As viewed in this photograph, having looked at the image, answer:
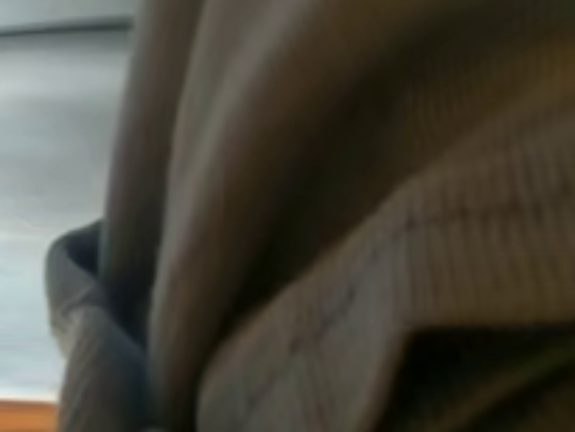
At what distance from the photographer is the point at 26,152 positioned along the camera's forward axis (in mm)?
166

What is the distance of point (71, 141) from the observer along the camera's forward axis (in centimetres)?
16.4

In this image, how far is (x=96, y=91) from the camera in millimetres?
155

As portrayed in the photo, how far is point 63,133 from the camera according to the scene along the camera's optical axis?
162 millimetres

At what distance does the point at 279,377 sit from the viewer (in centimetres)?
7.9

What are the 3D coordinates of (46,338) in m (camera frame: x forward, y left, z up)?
(0.200, 0.053, -0.027)

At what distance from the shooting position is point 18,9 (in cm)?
14.6

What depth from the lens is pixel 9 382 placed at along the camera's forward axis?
0.212 metres

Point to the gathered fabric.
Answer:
(534,169)

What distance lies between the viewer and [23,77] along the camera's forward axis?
0.155 m
